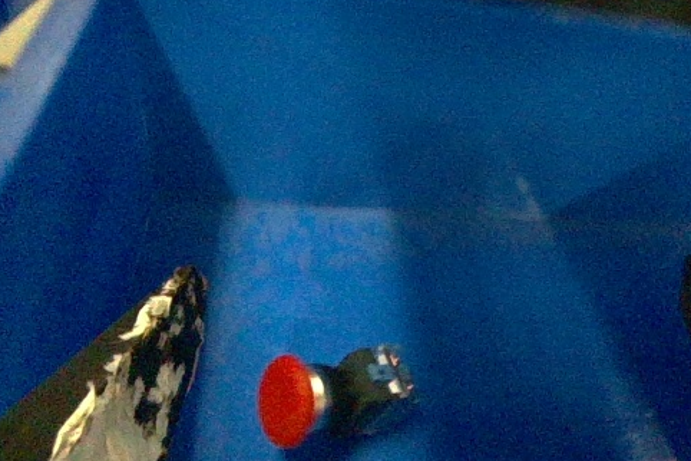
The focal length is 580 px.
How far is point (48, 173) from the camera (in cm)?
19.6
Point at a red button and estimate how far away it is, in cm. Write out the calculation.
Location: (288, 418)
Edge pixels: (287, 355), (287, 447)
Span in the image = 447 - 355 = 92 px
True span ≈ 3.9 cm
Depth = focal length * true span / span in the image = 580 * 3.9 / 92 = 24.6 cm
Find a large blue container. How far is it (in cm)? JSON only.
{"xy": [479, 183], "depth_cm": 41.2}
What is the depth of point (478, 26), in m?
0.329
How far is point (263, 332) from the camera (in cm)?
32.8
